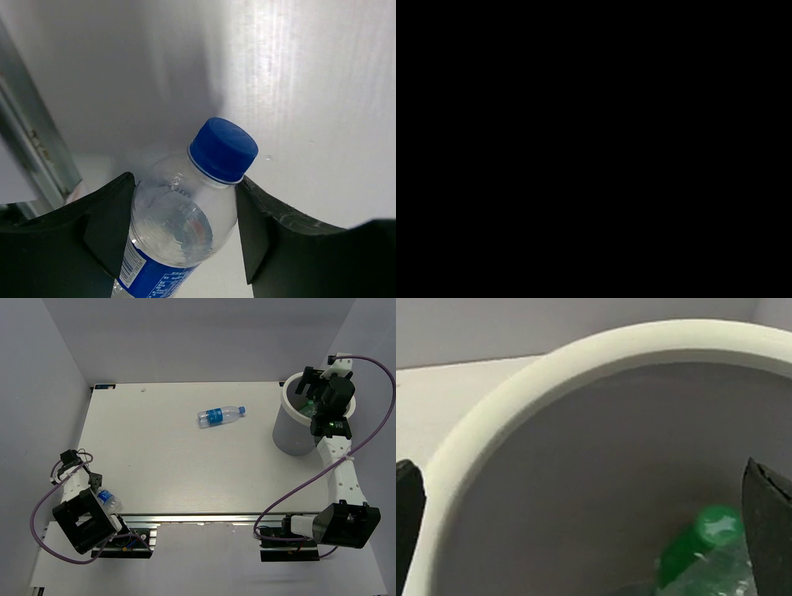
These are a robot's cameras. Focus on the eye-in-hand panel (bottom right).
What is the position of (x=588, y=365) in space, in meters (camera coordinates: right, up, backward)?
(-0.003, 0.038, -0.276)

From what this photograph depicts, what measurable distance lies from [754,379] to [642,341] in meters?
0.06

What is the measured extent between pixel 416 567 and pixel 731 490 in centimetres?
20.3

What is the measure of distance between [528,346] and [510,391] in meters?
0.37

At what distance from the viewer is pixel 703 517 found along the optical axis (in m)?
0.35

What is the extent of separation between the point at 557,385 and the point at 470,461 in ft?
0.17

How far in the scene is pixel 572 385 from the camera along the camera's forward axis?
27.6cm

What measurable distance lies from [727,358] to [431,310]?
366 mm

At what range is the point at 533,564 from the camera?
0.33 metres

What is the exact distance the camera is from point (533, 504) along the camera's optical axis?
30.6 cm

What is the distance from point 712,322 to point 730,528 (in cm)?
12.4

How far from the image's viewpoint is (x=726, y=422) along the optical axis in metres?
0.32

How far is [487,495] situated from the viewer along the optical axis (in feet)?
0.87

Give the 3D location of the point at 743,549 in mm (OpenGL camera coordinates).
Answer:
(84, -57, -333)

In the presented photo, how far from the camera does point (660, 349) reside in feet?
0.92

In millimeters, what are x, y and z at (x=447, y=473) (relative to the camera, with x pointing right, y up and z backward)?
(-60, -11, -244)

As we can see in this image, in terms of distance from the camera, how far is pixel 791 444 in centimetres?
31.4

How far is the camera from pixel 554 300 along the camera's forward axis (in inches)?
22.63

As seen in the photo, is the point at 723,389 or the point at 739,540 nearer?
the point at 723,389
